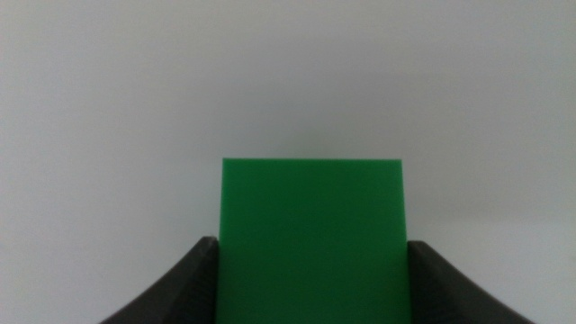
- Where along the depth axis is point [530, 205], counting from the camera (centimeters)? A rough figure will do. Just the number.
= 17
- I'd like the distance from the camera to point [434, 203]. Measure in centimeters. A rough figure will do. Just the number.
= 17
- I need to know which of point [391, 272] and point [68, 26] is farther from the camera.
= point [68, 26]
- So how far away from us is point [232, 153] in this picture (centimeters)? A rough figure will do. Just the number.
= 17
- Guess how far point [112, 221] is from the lens. Measure in centimeters. A rough figure will do. Just the number.
= 16
- Is point [309, 49] less than 8.1 centimeters away from where the picture was taken?
= no
